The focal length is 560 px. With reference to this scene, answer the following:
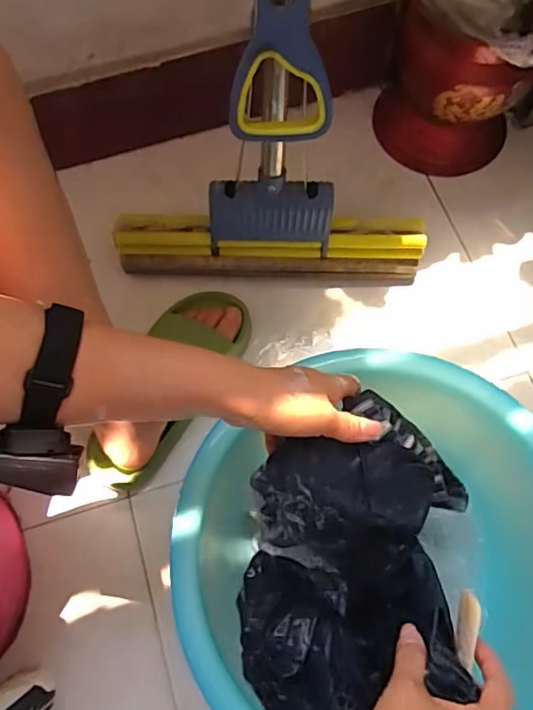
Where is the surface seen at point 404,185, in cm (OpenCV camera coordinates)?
(19.3, -23.9, 78.8)

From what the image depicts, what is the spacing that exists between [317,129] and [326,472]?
0.964 ft

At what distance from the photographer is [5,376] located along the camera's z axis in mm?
328

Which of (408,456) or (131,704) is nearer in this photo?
(408,456)

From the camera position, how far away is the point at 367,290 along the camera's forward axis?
0.736 metres

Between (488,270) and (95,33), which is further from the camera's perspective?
(488,270)

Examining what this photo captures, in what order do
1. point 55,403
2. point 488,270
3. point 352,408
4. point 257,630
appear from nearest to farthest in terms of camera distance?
point 55,403 < point 352,408 < point 257,630 < point 488,270

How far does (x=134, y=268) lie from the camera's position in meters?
0.725

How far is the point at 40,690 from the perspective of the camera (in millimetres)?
531

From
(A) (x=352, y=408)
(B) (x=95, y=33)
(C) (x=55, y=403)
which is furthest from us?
(B) (x=95, y=33)

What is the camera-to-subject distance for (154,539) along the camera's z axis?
0.638m

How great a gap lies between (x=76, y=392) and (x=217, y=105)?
59.1 cm

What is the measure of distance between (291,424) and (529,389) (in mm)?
420

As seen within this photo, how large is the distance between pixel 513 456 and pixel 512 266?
0.298 m

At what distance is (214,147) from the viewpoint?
82.8 centimetres

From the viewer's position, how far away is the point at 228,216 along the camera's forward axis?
64.9 cm

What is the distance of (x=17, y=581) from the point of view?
1.907ft

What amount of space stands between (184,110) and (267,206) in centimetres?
27.4

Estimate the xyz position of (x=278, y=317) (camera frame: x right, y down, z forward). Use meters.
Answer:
(0.016, -0.050, 0.743)

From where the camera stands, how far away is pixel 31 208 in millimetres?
412

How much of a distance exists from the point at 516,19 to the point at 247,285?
0.449 meters

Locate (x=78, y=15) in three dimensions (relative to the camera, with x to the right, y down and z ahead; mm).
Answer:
(-223, -403, 641)

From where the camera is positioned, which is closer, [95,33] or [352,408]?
[352,408]
